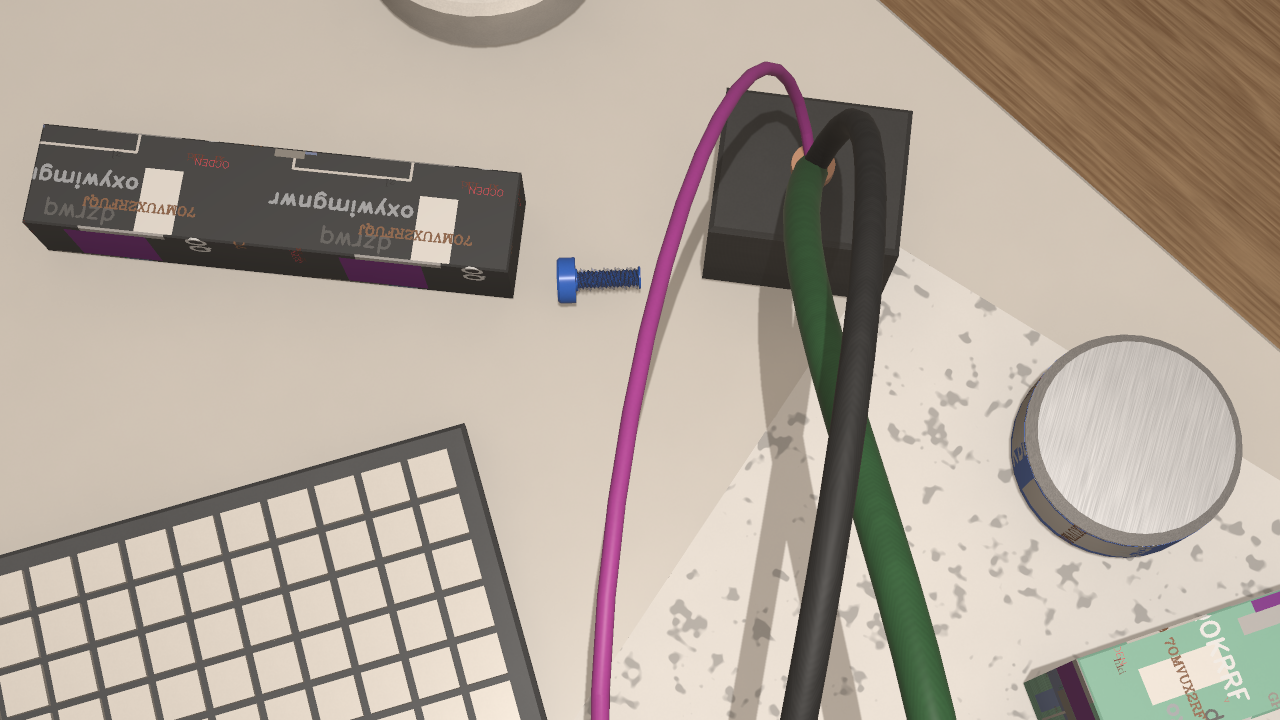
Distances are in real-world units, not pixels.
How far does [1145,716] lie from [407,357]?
32.1 cm

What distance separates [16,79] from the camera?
0.756m

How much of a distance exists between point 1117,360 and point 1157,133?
2.556 feet

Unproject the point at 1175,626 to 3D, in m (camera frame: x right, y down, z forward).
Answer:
(0.186, 0.093, 0.609)

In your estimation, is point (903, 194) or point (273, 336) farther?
point (273, 336)

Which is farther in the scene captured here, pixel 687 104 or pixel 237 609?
pixel 687 104

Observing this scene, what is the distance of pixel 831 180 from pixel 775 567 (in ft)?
0.510

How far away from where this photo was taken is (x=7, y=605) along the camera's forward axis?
0.677 metres

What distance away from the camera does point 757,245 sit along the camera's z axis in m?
0.684

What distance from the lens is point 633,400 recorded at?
449 millimetres

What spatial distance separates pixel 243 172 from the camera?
0.707 m

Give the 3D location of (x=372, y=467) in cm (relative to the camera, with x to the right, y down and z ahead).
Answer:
(-10.6, 4.3, 69.6)

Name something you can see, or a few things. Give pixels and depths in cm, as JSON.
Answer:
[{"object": "can", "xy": [1126, 446], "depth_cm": 67.8}]

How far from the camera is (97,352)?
2.372 ft

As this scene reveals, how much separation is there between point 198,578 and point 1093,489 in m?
0.348

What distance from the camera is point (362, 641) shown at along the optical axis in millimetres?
674

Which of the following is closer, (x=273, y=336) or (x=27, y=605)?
(x=27, y=605)

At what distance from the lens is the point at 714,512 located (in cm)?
70.6
